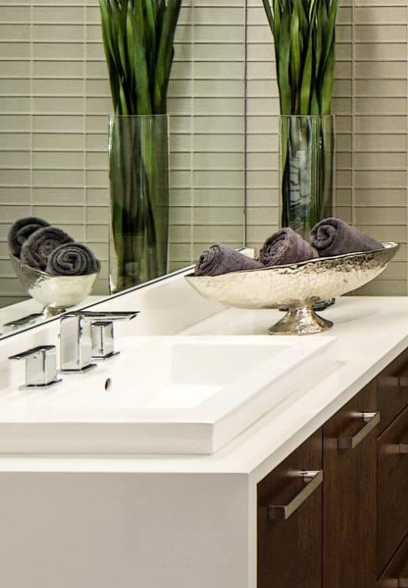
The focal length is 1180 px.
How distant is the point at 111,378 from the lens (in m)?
1.97

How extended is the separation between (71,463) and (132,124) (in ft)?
3.65

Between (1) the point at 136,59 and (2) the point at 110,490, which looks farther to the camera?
(1) the point at 136,59

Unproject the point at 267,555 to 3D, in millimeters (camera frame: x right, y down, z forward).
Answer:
(82, 342, 1535)

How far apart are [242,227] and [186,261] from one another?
48 cm

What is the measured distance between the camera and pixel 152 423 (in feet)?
4.95

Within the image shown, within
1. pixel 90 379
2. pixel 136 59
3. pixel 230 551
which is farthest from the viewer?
pixel 136 59

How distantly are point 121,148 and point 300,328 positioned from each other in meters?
0.57

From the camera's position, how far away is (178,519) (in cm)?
142

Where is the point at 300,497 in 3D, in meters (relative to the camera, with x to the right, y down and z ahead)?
(0.14, 0.29, 1.69)

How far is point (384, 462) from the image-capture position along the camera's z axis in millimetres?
2402

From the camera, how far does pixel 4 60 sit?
1806 millimetres

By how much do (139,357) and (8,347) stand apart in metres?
0.33

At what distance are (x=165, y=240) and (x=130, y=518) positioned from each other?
4.27 feet

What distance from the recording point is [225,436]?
1.56 metres

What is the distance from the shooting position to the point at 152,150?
2.55 meters

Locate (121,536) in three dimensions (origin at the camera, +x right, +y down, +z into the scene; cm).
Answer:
(-10, 30, 143)

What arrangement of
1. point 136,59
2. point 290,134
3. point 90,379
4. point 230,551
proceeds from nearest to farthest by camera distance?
point 230,551 → point 90,379 → point 136,59 → point 290,134

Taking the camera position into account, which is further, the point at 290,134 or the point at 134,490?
the point at 290,134

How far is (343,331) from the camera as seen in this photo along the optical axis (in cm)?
261

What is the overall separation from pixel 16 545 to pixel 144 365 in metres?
0.70

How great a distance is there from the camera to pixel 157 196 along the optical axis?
2603 millimetres

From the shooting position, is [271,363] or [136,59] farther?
[136,59]
